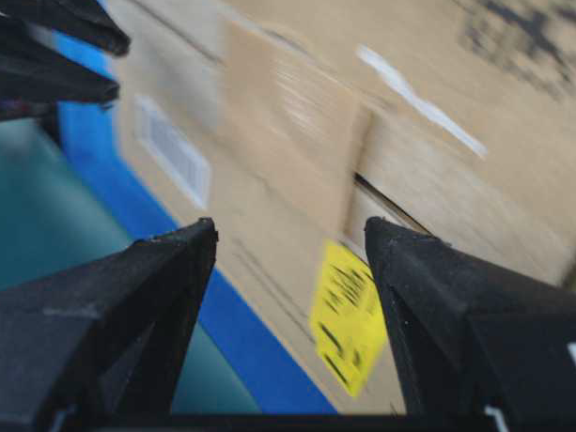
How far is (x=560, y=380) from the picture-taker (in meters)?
0.064

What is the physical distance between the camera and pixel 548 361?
0.067 meters

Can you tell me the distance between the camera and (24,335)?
0.225ft

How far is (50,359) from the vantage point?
0.065 m

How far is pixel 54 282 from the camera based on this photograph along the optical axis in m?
0.086

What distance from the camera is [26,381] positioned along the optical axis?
62mm

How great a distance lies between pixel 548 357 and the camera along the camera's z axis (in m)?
0.067

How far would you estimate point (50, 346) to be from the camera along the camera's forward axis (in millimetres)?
67

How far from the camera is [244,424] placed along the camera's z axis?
6.3 cm
